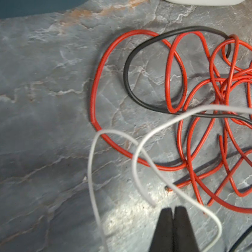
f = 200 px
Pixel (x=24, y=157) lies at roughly 12.6 cm from the camera.
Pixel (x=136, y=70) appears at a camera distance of 14.9 cm.
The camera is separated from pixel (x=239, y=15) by 19.1 cm.
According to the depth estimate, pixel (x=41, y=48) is 13.0 cm from the camera.
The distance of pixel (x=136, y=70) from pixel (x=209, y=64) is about 6.0 cm.
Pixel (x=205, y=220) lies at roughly 16.3 cm from the camera.
